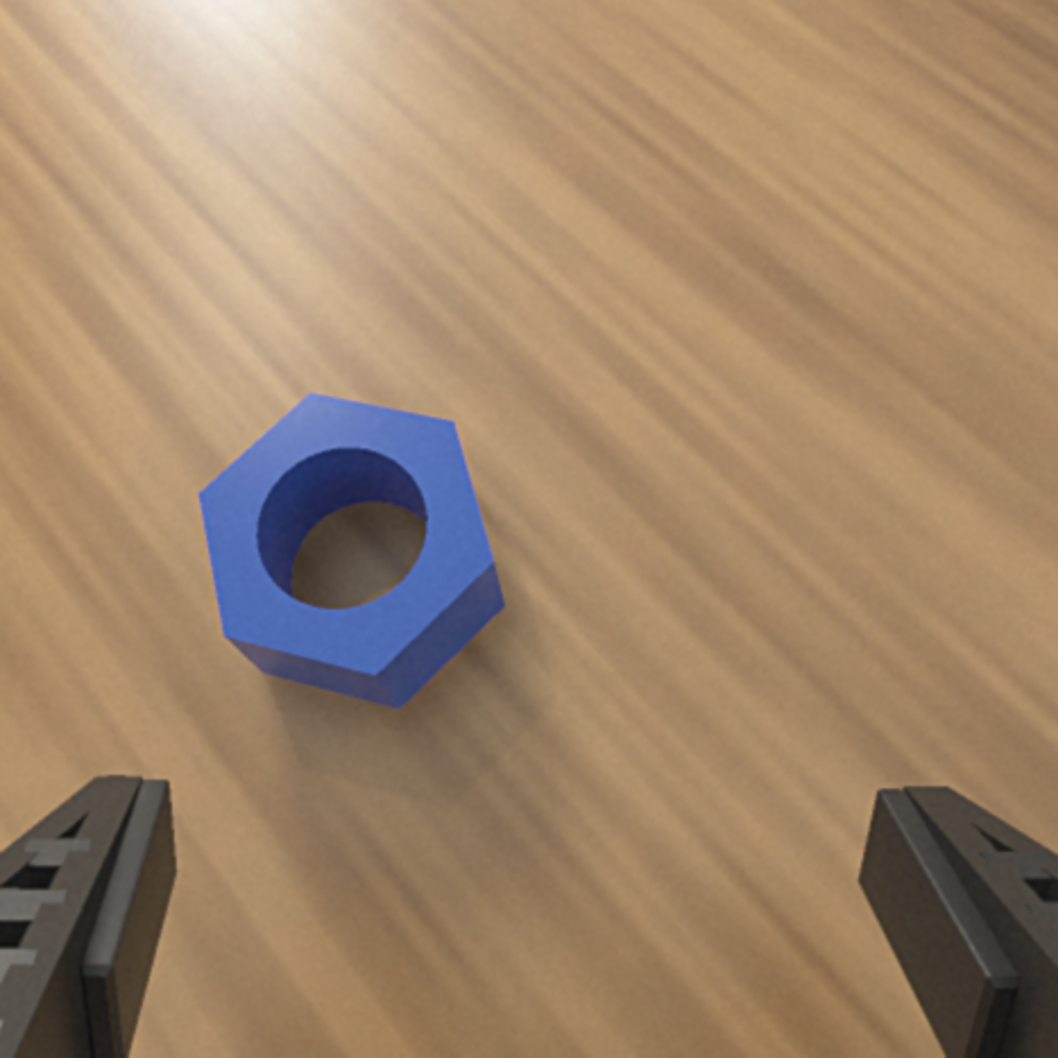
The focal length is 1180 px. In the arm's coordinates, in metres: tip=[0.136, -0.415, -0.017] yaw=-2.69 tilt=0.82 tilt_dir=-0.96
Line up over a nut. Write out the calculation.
Nut: at (311, 488)
Going straight down, the gripper lands at: (543, 877)
Gap right in the picture ≈ -0.027 m
Gap up in the picture ≈ 0.047 m
Picture right, in the arm's axes = (cos(yaw), sin(yaw)) = (cos(-2.69), sin(-2.69)) = (-0.900, -0.436)
Picture up, in the arm's axes = (-sin(yaw), cos(yaw)) = (0.436, -0.900)
Move = gap right × picture right + gap up × picture up = -0.027 × (-0.900, -0.436) + 0.047 × (0.436, -0.900) = (0.045, -0.031) m
Goal = tip + move = (0.136, -0.415) + (0.045, -0.031) = (0.181, -0.446) m
Length of the move = √(0.045² + (-0.031)²) = 0.055 m
Lined up already (within 0.02 m)? 0.055 ≥ 0.02, so no
